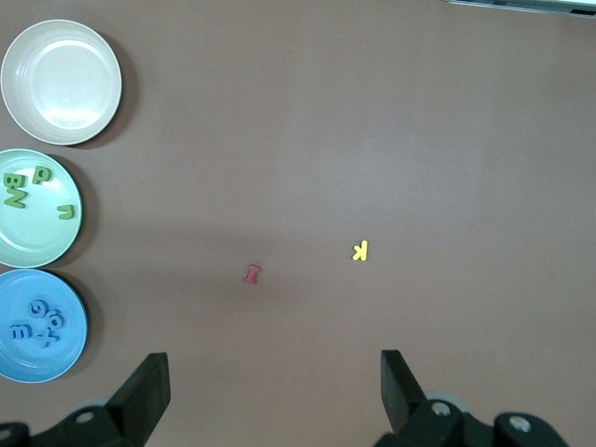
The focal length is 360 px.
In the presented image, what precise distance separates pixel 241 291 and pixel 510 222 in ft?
1.531

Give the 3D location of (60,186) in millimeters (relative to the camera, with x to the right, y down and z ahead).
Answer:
(-411, -66, 612)

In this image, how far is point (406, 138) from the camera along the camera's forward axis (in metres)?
0.594

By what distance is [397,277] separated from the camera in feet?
1.994

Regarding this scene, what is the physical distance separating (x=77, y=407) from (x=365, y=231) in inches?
23.64

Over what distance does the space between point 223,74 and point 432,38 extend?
0.349 m

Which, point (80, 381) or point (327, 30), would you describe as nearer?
point (327, 30)

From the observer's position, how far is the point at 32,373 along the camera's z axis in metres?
0.621

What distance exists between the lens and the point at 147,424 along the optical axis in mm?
127

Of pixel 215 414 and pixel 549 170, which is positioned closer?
pixel 549 170

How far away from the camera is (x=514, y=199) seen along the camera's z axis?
0.594 m

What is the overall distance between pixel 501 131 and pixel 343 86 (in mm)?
271

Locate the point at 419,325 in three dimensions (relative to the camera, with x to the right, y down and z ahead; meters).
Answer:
(0.203, 0.171, 0.611)

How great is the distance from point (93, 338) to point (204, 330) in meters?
0.200

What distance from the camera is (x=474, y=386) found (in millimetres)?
615

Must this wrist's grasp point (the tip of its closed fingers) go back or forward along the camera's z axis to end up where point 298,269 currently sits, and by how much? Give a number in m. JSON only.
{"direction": "forward", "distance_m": 0.448}

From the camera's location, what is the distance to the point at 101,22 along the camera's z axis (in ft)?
1.967

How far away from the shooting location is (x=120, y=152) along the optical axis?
612 millimetres

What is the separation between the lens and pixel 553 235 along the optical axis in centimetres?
59.5

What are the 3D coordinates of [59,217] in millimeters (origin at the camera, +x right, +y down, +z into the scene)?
(-412, -13, 612)

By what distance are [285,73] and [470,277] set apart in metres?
0.462

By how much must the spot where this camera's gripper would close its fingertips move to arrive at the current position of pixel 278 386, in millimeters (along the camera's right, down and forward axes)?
(-26, 221, 462)

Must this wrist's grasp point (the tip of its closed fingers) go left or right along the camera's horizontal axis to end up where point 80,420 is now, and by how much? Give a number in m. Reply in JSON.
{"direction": "left", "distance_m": 0.051}

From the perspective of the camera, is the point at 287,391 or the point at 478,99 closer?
the point at 478,99

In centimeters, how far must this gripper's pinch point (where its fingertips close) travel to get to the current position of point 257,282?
45.8
